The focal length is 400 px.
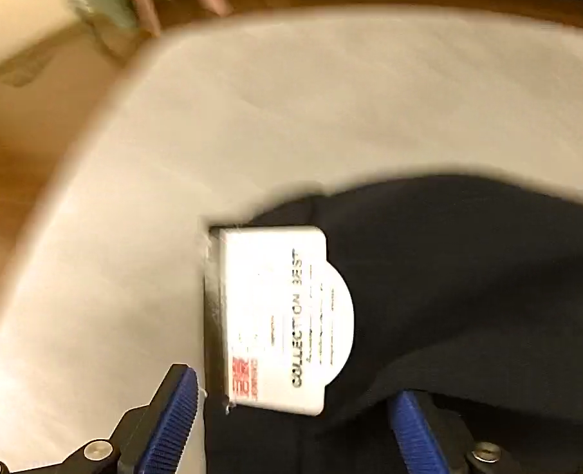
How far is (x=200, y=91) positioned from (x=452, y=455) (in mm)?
336

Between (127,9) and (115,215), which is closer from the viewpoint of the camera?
(115,215)

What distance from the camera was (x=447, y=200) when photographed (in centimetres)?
14.2

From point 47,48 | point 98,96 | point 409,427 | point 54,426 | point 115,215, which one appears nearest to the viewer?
point 409,427

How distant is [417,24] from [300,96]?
0.409ft

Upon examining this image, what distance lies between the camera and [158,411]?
88 mm

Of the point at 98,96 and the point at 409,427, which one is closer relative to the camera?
the point at 409,427

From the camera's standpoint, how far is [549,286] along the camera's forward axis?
125 millimetres

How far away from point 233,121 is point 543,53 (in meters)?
0.250

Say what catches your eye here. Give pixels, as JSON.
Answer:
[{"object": "tag", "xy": [278, 319]}]

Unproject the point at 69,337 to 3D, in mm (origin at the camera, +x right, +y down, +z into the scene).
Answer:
(-160, 69, 248)

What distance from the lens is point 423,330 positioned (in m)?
0.124

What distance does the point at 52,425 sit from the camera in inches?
8.55

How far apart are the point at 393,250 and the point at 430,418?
61 millimetres

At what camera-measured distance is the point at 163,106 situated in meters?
0.341

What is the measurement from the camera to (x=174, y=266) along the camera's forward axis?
247 millimetres

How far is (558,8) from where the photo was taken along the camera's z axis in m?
0.919

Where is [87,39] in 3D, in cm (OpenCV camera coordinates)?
(-121.1, -121.4, 196.9)
